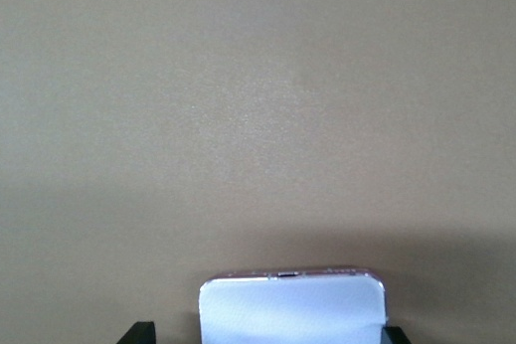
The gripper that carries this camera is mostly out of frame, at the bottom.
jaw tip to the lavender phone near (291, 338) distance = 0.6 in.
